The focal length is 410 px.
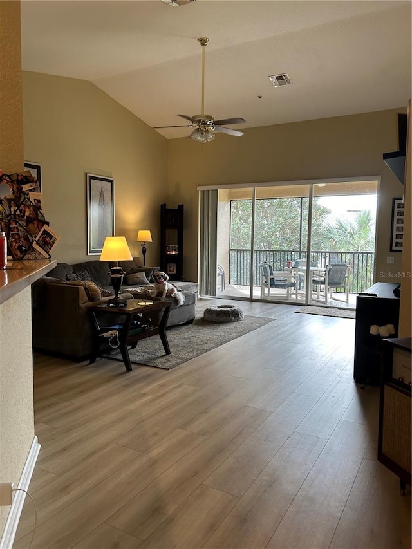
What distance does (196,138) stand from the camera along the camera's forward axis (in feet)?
16.1

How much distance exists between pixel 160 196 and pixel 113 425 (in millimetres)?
6582

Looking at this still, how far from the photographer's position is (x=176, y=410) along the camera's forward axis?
2.92 metres

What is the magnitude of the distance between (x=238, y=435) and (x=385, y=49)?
5036 millimetres

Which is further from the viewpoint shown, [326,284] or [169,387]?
[326,284]

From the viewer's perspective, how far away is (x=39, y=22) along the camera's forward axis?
4.27m

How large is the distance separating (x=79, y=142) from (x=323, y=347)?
4.95 meters

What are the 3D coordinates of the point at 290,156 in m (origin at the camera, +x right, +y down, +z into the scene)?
(1.56, -2.19, 7.54)

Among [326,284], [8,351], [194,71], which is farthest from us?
[326,284]

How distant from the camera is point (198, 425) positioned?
2.71m

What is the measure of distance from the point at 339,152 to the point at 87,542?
6.90 metres

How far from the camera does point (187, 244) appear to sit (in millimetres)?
8812

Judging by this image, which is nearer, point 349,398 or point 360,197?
point 349,398

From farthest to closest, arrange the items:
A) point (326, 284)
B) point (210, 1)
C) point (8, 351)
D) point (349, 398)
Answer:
1. point (326, 284)
2. point (210, 1)
3. point (349, 398)
4. point (8, 351)

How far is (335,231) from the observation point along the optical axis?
7.50 meters

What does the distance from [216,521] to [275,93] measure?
20.5 ft

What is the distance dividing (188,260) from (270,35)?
4.81 meters

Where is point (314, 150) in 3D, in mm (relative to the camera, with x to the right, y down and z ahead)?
(1949, -2233, 7285)

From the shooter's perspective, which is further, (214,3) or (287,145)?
(287,145)

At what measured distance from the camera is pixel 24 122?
5.64 meters

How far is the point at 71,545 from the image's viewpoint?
64.8 inches

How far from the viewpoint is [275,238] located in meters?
7.98

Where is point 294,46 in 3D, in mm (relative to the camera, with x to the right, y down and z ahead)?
(1137, -2927, 5207)
